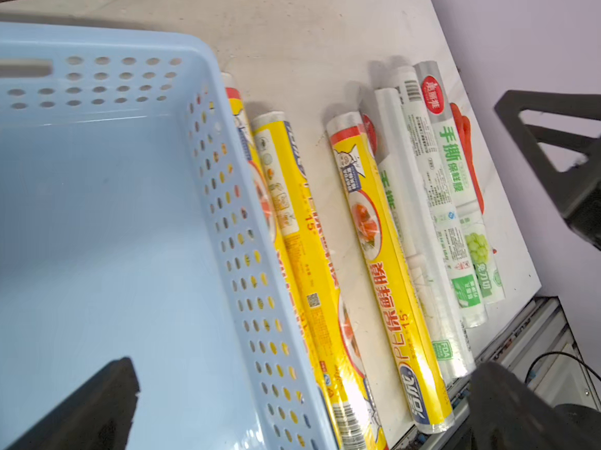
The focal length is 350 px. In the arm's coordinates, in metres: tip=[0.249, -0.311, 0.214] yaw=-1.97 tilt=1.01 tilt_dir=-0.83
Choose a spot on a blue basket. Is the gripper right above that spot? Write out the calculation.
Blue basket: pixel (115, 252)
Where the gripper would land: (155, 360)
Error right in the image ≈ -0.039 m
Error up in the image ≈ 0.067 m
Image right, in the arm's axes = (cos(yaw), sin(yaw)) = (cos(-1.97), sin(-1.97)) = (-0.389, -0.921)
Image up, in the arm's axes = (-sin(yaw), cos(yaw)) = (0.921, -0.389)
Move = error right × image right + error up × image up = -0.039 × (-0.389, -0.921) + 0.067 × (0.921, -0.389) = (0.077, 0.010) m
Goal = tip + move = (0.249, -0.311) + (0.077, 0.010) = (0.326, -0.301) m
Distance to move = √(0.077² + 0.010²) = 0.078 m
Lined up (within 0.02 m)? 0.078 ≥ 0.02, so no
